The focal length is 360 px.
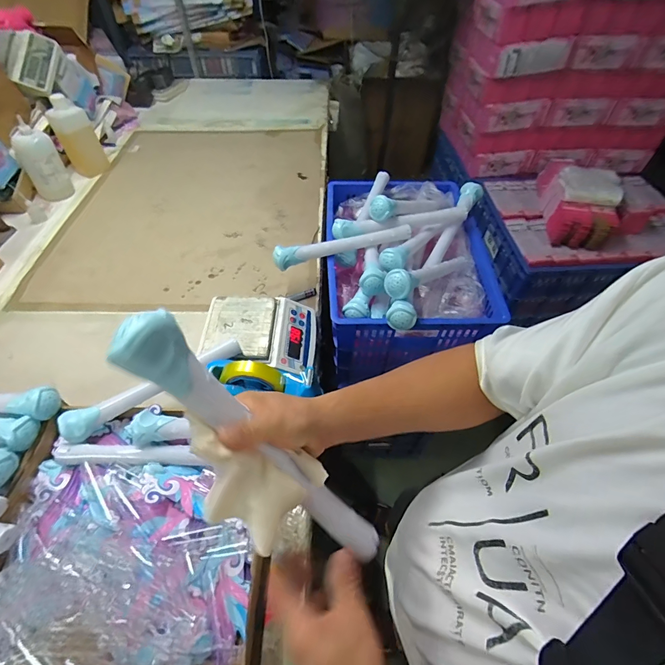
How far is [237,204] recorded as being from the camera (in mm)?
1082

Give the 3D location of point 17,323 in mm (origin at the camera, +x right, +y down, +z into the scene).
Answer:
(-683, -19, 783)

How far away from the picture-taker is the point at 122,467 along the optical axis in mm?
569

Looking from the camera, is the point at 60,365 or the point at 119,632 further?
the point at 60,365

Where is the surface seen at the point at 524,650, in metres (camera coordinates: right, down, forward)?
(0.125, 0.207, 0.234)

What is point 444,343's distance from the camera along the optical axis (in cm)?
76.3

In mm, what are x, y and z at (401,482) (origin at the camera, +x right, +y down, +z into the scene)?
(237, 514, 1236)

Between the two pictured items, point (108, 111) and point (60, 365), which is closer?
point (60, 365)

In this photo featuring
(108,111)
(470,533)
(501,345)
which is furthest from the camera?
(108,111)

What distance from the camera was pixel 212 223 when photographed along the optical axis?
3.315 feet

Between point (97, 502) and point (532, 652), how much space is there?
0.575 m

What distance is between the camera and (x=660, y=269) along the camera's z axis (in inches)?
8.98

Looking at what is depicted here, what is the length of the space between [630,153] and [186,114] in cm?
207.5

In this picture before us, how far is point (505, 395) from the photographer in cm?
34.3

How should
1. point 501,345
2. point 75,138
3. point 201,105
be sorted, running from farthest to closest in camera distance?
1. point 201,105
2. point 75,138
3. point 501,345

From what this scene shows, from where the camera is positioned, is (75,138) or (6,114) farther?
(75,138)

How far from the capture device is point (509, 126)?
5.346 feet

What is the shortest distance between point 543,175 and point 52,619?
214.1 centimetres

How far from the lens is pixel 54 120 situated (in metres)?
1.053

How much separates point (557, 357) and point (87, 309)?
922 mm

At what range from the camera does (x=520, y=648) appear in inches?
9.38

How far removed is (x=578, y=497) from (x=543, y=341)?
4.58 inches

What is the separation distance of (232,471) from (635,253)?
5.723 feet
